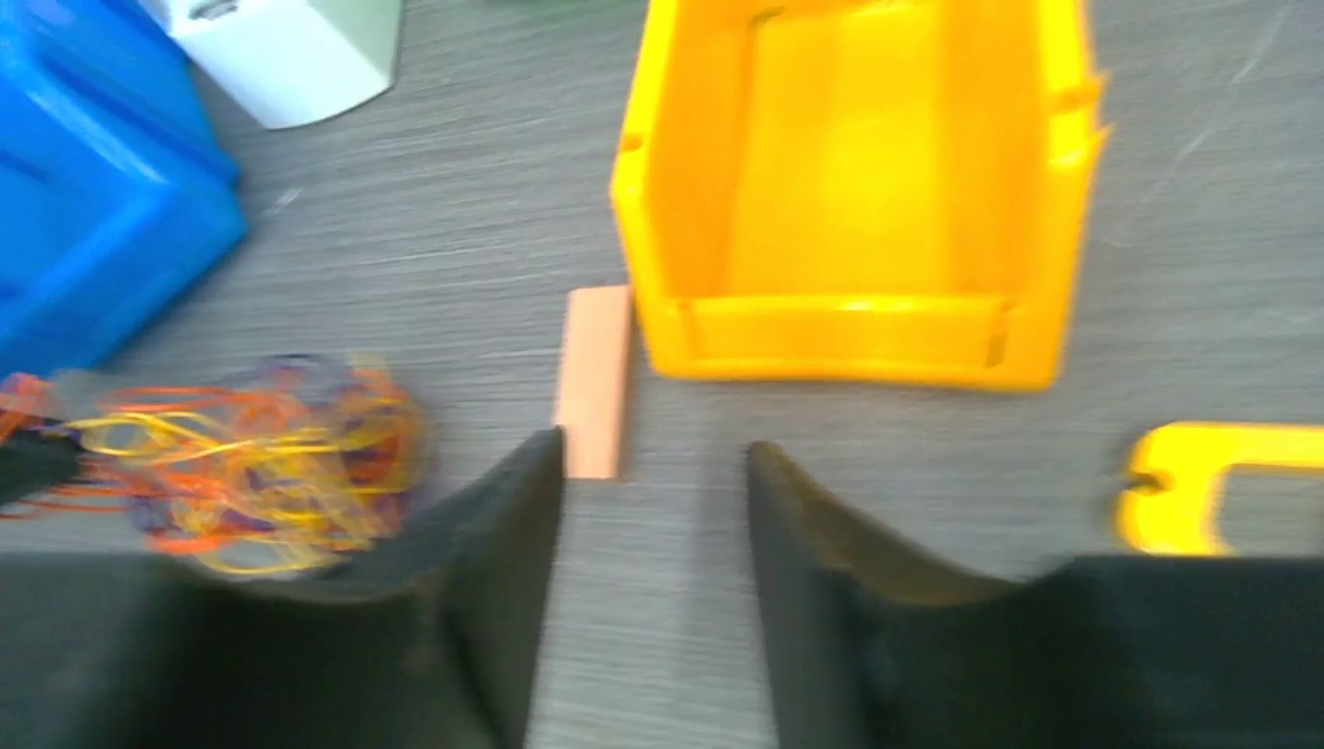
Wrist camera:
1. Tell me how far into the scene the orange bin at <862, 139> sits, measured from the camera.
around 25.7 cm
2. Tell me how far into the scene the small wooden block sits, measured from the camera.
around 25.7 cm
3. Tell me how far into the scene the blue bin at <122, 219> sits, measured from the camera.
around 31.9 cm
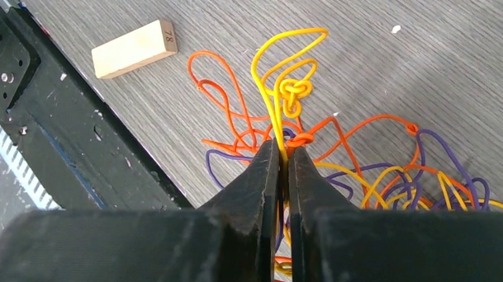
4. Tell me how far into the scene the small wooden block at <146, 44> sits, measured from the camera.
around 26.5 cm
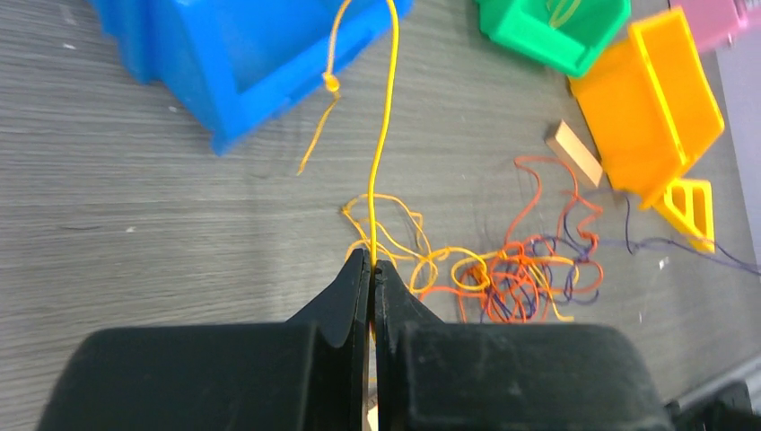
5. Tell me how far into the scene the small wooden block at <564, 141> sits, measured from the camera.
around 38.3 cm
